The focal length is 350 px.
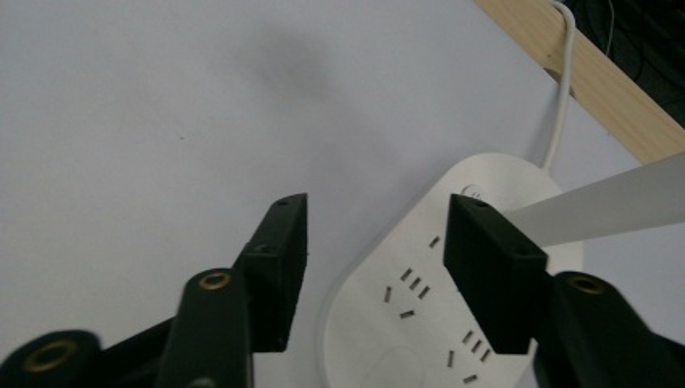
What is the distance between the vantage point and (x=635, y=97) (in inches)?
12.31

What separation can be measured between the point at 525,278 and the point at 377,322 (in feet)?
0.37

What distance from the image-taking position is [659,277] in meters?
0.25

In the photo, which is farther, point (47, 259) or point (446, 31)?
point (446, 31)

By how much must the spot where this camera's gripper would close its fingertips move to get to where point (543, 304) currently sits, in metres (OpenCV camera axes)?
(0.032, 0.016, -0.042)

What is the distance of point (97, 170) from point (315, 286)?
0.456 feet

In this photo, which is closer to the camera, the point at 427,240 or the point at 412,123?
the point at 427,240

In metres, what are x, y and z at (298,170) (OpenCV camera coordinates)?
(-0.027, -0.014, 0.218)

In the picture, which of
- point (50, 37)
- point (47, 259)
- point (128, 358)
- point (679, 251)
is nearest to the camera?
point (128, 358)

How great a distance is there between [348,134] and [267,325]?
17.2 centimetres

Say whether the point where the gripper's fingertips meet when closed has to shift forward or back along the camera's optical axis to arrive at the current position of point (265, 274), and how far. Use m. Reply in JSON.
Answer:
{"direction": "back", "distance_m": 0.041}

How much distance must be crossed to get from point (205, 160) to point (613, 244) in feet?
0.92

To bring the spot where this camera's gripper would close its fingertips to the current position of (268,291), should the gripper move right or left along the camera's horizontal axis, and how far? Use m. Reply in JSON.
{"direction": "left", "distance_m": 0.024}

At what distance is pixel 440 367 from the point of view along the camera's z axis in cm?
17.0

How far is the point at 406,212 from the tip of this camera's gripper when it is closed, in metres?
0.09

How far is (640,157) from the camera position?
29.4cm

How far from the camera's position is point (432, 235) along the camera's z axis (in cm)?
19.1

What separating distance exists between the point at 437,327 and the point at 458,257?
90 mm

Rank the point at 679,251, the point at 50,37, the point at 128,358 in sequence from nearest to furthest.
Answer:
the point at 128,358, the point at 50,37, the point at 679,251

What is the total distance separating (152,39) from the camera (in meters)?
0.22

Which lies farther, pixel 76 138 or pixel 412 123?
pixel 412 123

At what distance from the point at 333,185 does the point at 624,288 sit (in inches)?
8.33

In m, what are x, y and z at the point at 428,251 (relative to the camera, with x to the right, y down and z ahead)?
(0.046, 0.031, 0.188)

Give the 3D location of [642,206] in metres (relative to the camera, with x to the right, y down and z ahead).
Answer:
(0.107, 0.004, 0.124)

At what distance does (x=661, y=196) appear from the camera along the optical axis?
0.389ft

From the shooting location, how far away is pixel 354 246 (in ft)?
0.69

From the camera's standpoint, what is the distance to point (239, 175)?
21.0 centimetres
